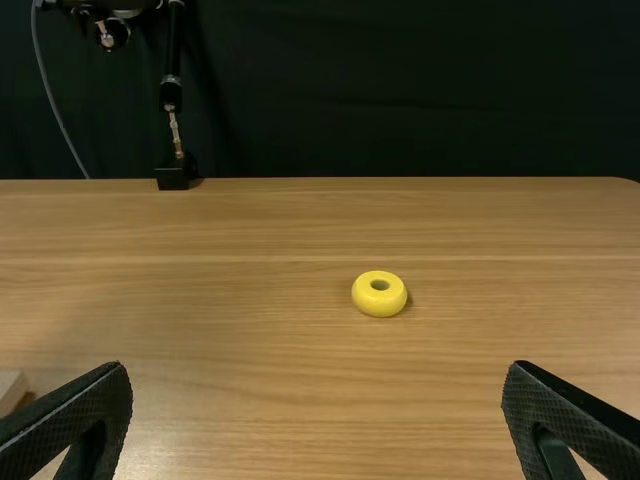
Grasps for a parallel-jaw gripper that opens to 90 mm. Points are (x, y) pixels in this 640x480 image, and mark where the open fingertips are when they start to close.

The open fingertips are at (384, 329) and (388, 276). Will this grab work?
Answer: Yes

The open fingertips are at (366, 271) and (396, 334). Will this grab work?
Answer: Yes

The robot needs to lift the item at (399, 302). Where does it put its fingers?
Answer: [[340, 295], [418, 304]]

